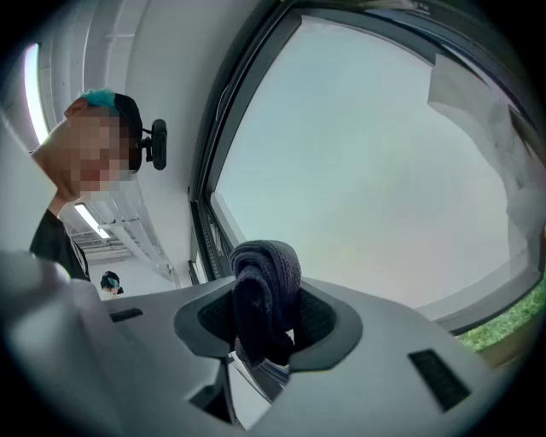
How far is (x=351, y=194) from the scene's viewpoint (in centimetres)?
20.7

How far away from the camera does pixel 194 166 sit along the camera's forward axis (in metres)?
0.447

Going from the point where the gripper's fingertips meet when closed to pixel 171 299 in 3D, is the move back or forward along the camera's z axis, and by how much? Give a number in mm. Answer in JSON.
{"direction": "back", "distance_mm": 50}

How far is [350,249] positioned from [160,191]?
0.837 metres

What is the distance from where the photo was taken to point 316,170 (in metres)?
0.247

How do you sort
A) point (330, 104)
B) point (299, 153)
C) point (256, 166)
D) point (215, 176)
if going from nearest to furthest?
point (330, 104), point (299, 153), point (256, 166), point (215, 176)

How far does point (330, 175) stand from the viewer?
228mm

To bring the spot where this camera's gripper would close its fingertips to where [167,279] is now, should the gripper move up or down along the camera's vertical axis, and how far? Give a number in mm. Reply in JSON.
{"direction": "down", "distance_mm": 1607}

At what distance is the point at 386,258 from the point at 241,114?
1.751ft

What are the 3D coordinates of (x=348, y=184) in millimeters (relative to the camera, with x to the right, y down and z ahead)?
(141, -53, 208)

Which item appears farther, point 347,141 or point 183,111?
point 183,111

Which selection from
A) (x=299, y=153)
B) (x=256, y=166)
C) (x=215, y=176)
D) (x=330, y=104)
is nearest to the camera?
(x=330, y=104)

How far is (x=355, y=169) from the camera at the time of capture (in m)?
0.192

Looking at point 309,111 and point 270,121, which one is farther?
point 270,121

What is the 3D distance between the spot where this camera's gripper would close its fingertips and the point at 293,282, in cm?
3.2

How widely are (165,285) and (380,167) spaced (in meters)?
4.008

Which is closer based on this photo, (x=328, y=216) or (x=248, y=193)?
(x=328, y=216)

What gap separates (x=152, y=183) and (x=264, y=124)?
601mm

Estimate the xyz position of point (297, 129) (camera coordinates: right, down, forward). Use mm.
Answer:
(59, -184, 247)

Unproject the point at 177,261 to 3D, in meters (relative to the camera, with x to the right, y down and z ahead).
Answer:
(-1.350, 0.699, 1.590)

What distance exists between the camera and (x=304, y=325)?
0.081 meters

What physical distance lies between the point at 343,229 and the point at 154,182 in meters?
0.782

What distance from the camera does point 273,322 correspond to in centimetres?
8.1

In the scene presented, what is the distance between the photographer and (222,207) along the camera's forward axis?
0.588 metres

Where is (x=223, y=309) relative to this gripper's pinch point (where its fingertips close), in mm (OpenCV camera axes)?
(-24, 12, -34)

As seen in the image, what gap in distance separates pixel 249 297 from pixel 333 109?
0.298m

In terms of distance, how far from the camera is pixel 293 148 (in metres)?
0.270
